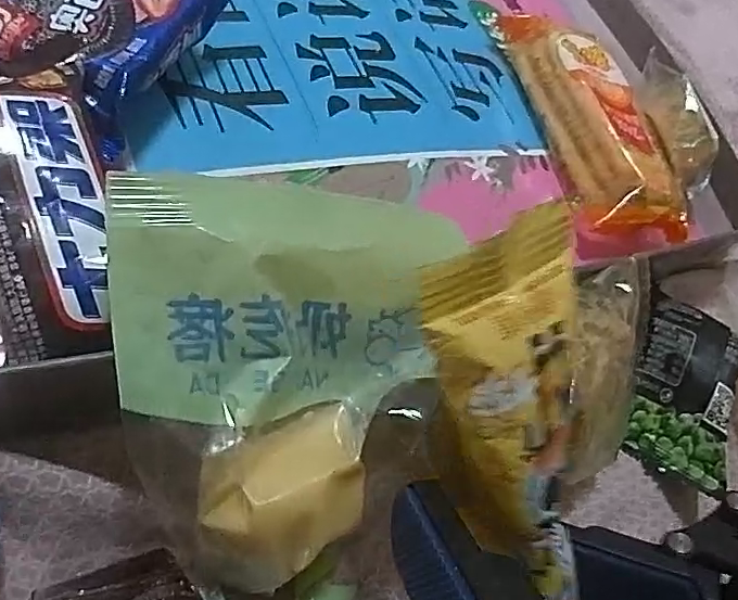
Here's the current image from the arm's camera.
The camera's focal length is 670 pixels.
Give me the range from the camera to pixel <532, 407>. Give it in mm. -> approximately 108 millimetres
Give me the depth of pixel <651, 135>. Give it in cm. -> approximately 23.8 centimetres
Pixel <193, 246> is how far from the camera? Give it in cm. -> approximately 11.0 centimetres
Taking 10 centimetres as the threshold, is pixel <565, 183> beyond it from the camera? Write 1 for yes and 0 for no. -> 1
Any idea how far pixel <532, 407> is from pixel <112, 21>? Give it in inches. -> approximately 5.3 inches
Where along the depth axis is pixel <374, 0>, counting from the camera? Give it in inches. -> approximately 9.4 inches
